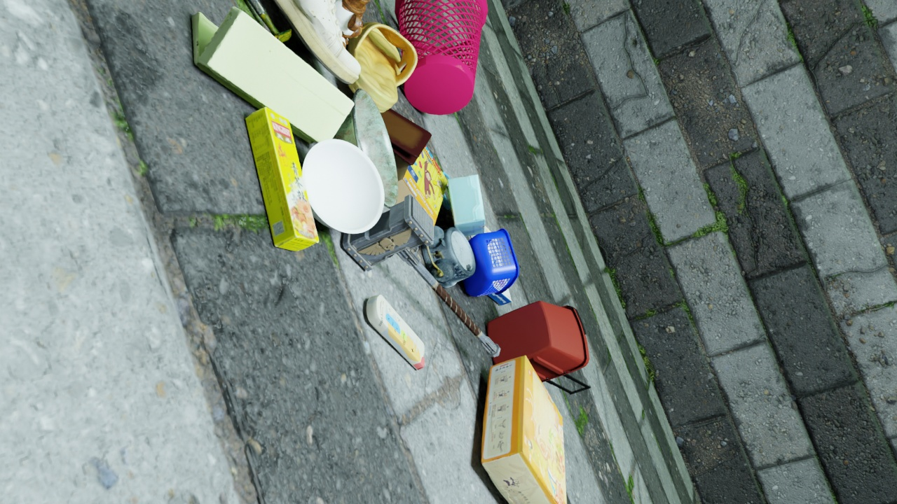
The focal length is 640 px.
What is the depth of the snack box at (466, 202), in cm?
107.0
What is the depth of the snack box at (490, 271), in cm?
122.2
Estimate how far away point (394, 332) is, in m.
0.776
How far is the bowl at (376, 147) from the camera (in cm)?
83.6
